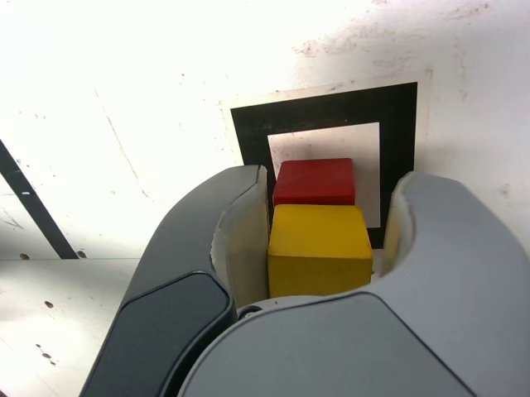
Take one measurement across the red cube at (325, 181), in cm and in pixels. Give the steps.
Real size ≈ 3.9 cm
Edges: (277, 181), (354, 181)
Size in the image = 354 − 277 = 77 px
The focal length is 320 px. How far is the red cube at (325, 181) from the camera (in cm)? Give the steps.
Distance = focal length × real size ÷ size in the image = 320 × 3.9 ÷ 77 = 16.2 cm
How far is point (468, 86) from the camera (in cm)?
15.3
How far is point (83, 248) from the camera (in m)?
0.271
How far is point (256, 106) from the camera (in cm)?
17.8
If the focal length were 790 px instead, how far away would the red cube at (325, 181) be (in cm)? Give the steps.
Distance = focal length × real size ÷ size in the image = 790 × 3.9 ÷ 77 = 40.0 cm
